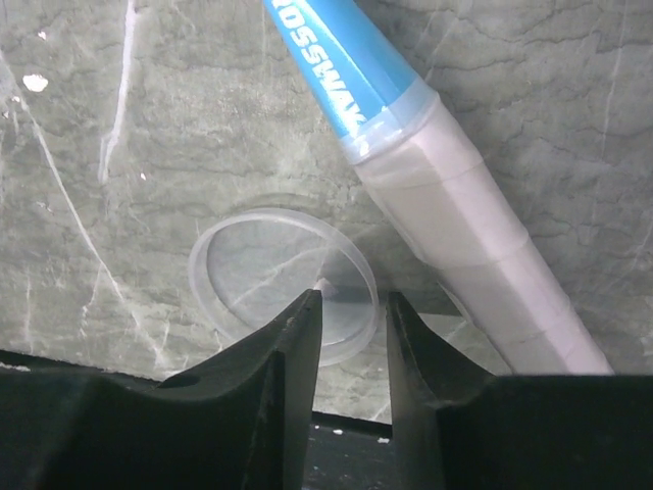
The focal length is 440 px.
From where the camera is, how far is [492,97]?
10.6cm

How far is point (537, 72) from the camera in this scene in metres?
0.100

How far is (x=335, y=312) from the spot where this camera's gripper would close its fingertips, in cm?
1.4

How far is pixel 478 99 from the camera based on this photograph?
4.20 inches

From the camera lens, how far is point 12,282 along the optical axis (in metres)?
0.196

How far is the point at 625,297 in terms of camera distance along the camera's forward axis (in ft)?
0.417

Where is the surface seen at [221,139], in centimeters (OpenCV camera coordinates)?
(-3.0, -3.1, 13.2)

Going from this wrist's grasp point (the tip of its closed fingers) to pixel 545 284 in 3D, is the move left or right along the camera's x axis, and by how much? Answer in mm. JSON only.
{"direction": "right", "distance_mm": 45}

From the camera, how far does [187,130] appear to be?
0.133 metres

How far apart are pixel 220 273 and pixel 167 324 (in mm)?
43

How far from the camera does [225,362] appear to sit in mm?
86

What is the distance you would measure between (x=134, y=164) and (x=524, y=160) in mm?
117

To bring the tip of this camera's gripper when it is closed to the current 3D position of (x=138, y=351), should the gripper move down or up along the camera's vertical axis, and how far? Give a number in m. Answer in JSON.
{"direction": "down", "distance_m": 0.029}

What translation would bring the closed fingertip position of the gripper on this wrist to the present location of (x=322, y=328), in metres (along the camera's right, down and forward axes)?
(-0.010, 0.010, 0.003)

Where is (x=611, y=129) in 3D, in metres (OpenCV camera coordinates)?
(0.070, -0.029, 0.102)

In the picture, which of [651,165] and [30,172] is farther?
[30,172]

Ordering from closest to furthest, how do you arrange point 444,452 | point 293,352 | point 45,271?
point 444,452 < point 293,352 < point 45,271

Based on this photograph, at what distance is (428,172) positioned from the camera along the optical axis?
0.090 metres

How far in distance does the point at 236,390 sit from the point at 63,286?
0.506 feet

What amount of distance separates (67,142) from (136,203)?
27mm

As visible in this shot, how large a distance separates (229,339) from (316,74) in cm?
12.6

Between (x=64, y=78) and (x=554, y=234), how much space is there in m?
0.148

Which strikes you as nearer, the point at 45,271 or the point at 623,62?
the point at 623,62

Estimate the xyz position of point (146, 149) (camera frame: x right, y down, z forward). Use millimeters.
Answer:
(-55, -29, 140)

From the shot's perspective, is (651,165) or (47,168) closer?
(651,165)

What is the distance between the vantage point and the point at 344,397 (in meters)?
0.188

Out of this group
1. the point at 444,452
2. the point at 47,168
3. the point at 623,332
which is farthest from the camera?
the point at 47,168
